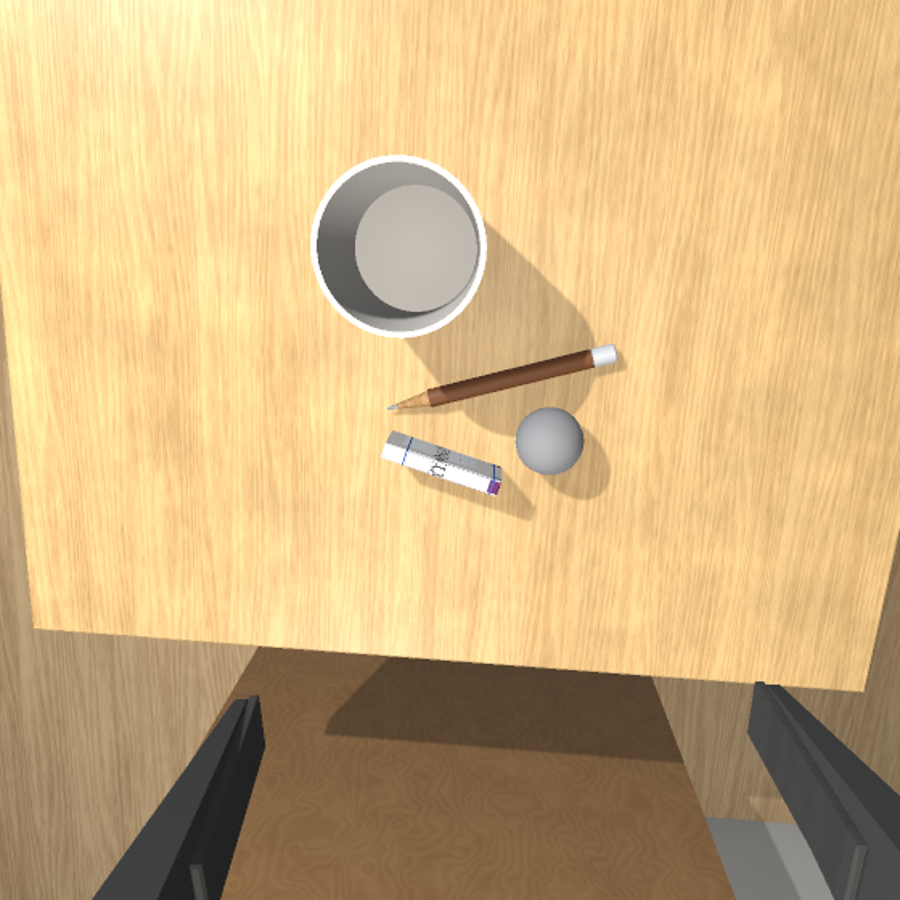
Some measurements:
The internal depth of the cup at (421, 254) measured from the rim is 3 inches.
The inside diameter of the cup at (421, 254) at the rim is 3 inches.
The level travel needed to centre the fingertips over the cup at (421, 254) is 4 inches.
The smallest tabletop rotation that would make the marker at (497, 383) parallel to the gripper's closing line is 13 deg.
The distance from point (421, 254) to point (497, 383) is 3 inches.
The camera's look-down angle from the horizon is 75 deg.
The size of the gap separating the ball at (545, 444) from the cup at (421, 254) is 3 inches.
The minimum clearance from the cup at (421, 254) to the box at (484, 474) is 3 inches.
